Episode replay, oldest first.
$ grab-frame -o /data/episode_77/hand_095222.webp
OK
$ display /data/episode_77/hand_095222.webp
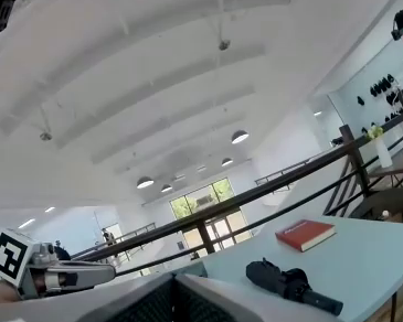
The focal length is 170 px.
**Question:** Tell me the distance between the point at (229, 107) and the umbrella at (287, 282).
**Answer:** roughly 5.46 m

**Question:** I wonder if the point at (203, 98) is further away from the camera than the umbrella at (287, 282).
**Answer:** Yep.

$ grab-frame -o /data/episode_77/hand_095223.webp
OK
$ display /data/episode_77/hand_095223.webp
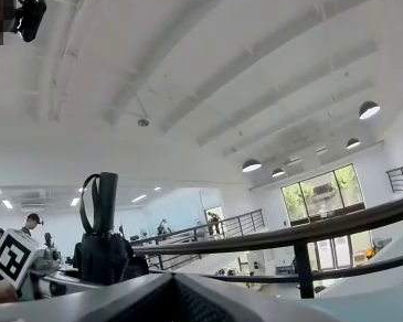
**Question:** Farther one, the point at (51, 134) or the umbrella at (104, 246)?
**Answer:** The point at (51, 134) is further away.

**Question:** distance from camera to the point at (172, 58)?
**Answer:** I'd estimate 2.72 m.

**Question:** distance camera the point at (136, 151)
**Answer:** Depth: 4.01 m.

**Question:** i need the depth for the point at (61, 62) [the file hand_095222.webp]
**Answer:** Approximately 1.86 m.

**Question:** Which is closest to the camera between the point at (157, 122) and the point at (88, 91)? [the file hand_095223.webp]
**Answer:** That's the point at (88, 91).

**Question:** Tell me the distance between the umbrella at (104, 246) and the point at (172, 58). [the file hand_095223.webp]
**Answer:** The distance is about 3.18 m.

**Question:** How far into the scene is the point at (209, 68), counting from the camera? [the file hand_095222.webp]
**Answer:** The depth is 3.74 m.

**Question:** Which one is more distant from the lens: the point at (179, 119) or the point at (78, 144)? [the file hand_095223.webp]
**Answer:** Looks like the point at (179, 119).

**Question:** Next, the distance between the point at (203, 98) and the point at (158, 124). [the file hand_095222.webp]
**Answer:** approx 1.43 m

